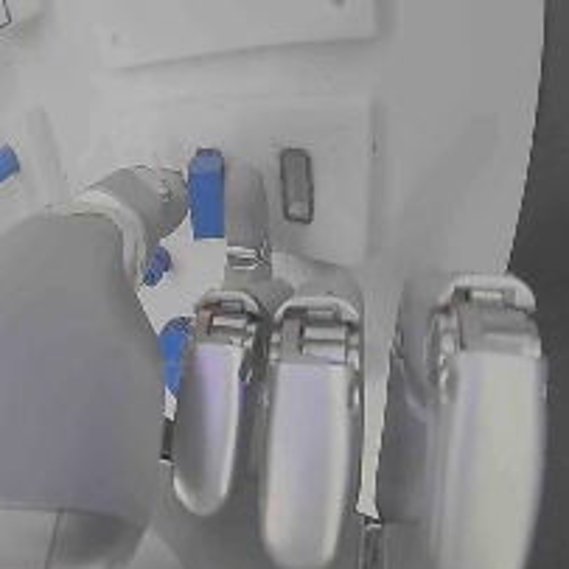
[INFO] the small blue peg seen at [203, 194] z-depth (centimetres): 13.2
